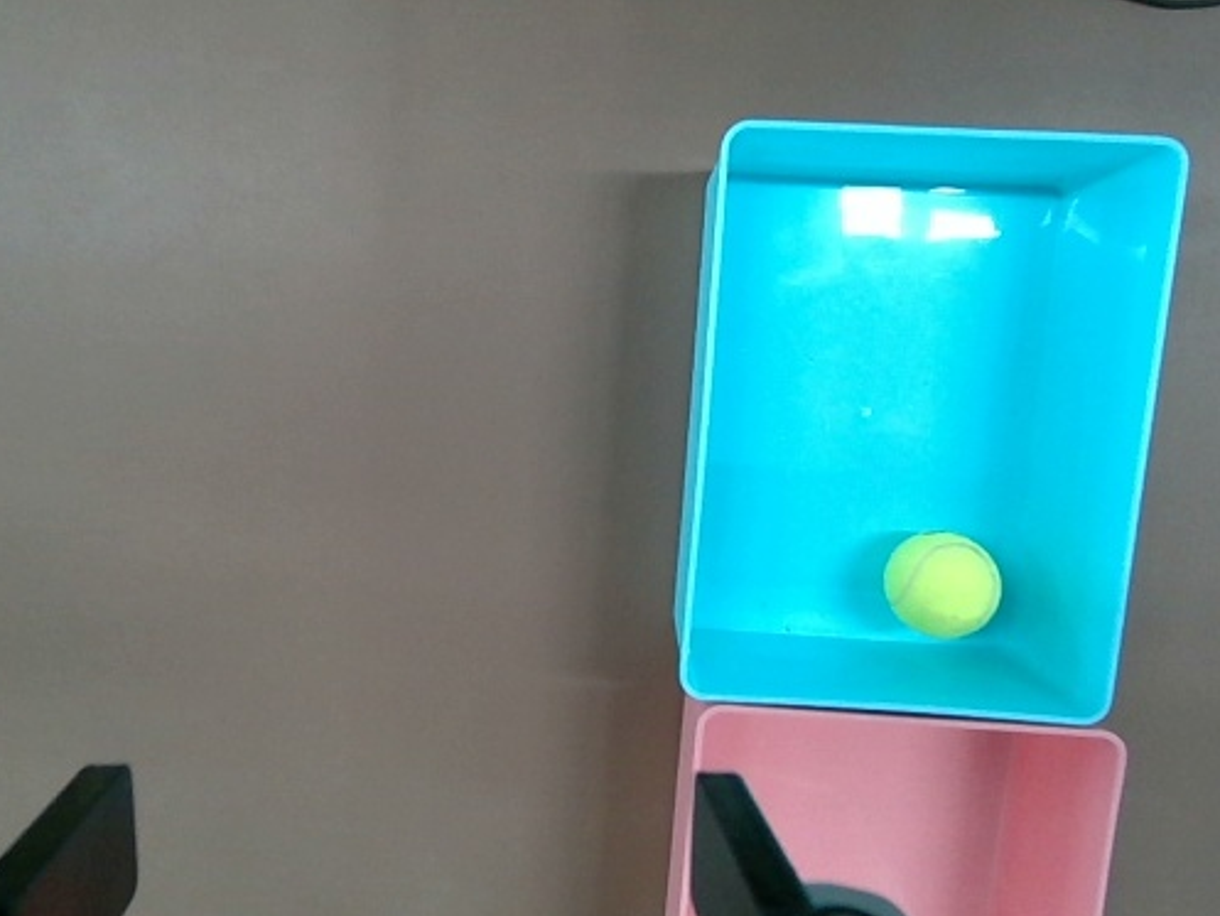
(1) If you need the shorter item, which of the blue bin @ (934, 310) or the ball should you not choose? Answer in JSON.
Solution: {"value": "the blue bin"}
(2) Would a negative result for the width of the ball minus the width of the blue bin @ (934, 310) indicate a calculation mistake? Answer in JSON.
Solution: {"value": "no"}
(3) Suppose the ball gets flicked horizontally so it leaves the picture as soon as possible. Does it go left or right? Answer in JSON.
Solution: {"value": "right"}
